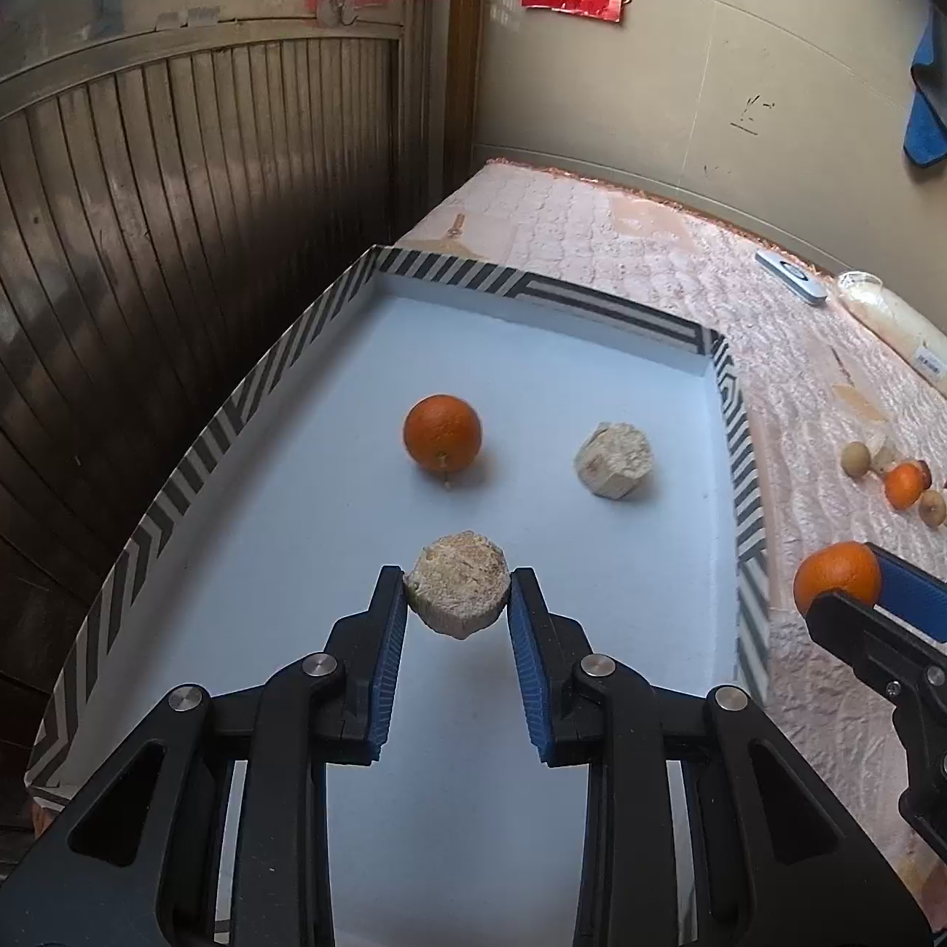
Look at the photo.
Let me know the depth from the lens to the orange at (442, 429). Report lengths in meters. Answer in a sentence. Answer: The orange at (442, 429) has a depth from the camera of 0.174 meters.
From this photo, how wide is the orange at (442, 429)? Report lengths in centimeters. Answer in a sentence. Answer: The estimated width of the orange at (442, 429) is 3.1 centimeters.
